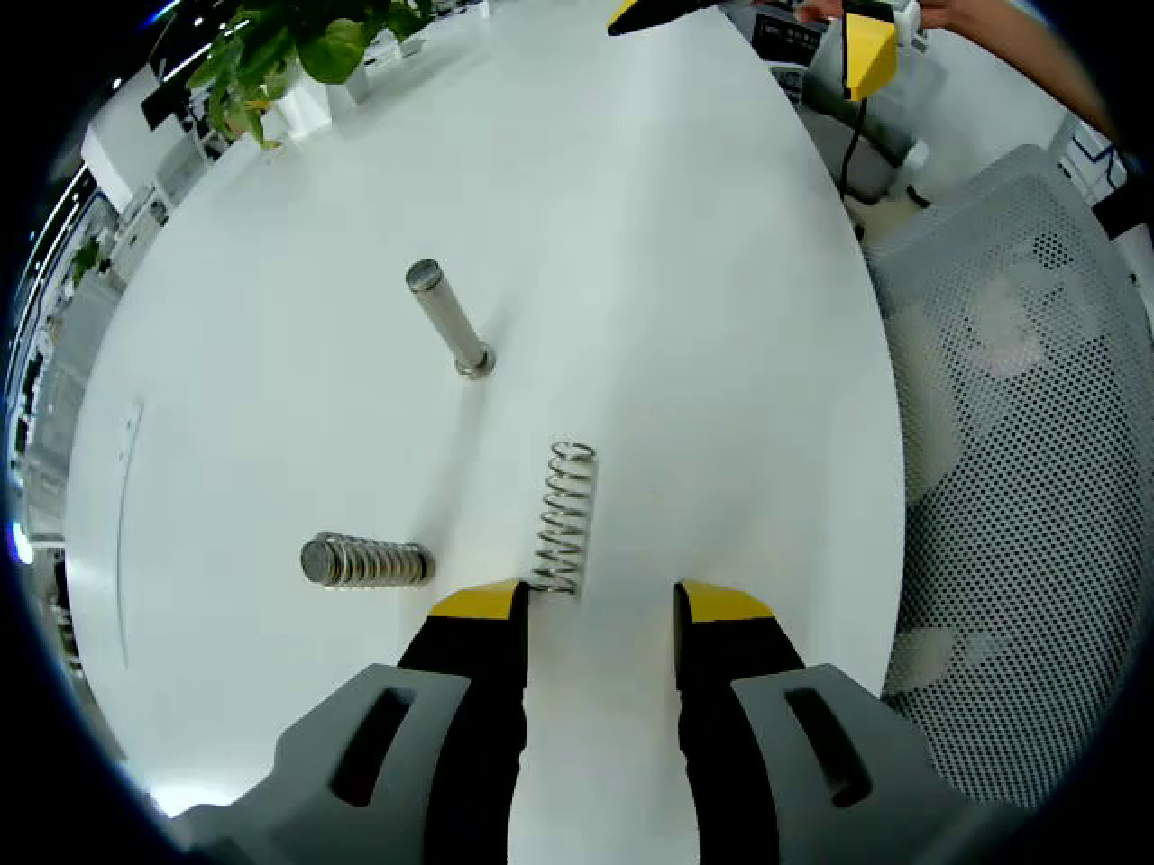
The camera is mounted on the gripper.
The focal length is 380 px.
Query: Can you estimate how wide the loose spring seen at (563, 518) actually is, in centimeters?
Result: 1.7 cm
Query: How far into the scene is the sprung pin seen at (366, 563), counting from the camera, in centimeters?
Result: 8.4 cm
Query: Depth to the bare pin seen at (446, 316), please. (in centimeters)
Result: 11.6 cm
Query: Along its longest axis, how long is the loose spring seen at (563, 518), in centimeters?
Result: 5.3 cm
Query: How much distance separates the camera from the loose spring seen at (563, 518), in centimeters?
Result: 13.1 cm
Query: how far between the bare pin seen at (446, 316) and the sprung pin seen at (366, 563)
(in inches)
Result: 3.1 in
